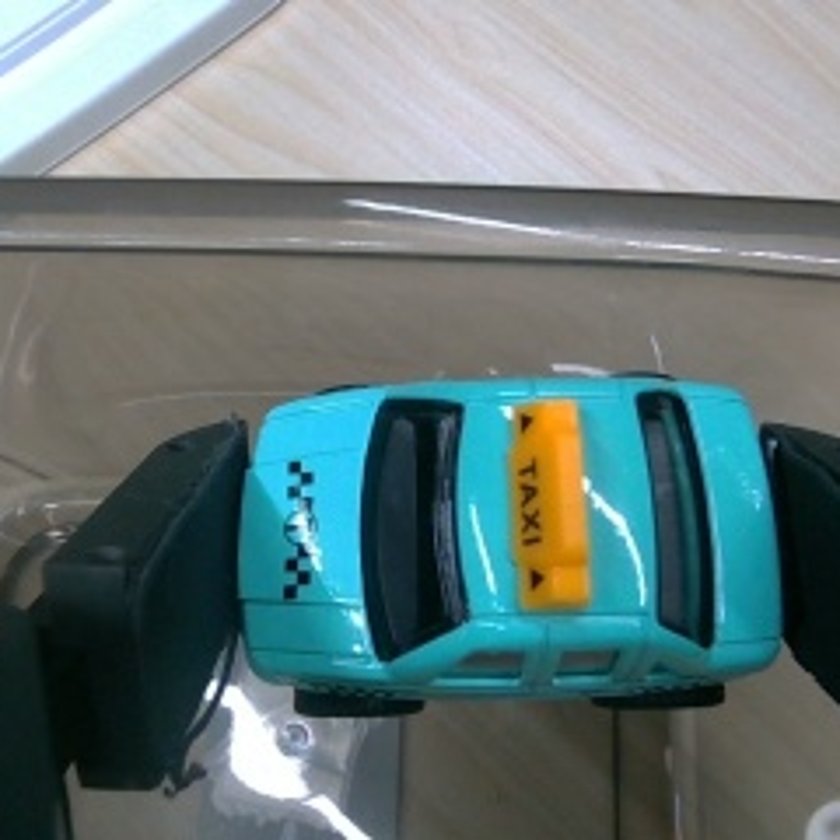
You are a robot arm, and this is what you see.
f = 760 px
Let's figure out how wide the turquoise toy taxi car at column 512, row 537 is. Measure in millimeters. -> ~33 millimetres
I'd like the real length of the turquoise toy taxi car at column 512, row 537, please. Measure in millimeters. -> ~57 millimetres
